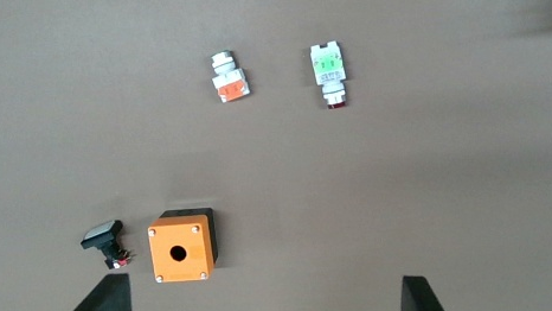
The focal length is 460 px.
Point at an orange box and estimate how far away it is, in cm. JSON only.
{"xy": [181, 236], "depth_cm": 58.9}
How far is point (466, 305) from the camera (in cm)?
65.5
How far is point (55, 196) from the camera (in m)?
0.65
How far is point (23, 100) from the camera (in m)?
0.63
